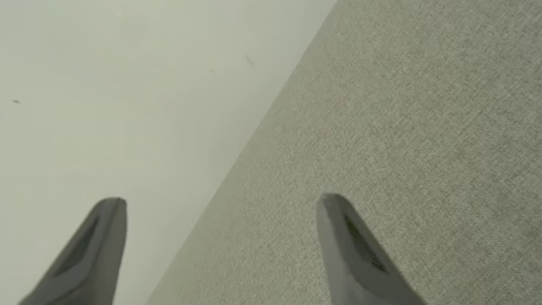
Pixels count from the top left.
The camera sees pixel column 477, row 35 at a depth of 225 millimetres.
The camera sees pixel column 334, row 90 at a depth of 331 millimetres.
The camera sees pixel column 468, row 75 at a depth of 219 millimetres.
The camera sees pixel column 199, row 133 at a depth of 654 millimetres.
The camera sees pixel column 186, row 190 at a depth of 701 millimetres.
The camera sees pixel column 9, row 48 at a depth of 576 millimetres.
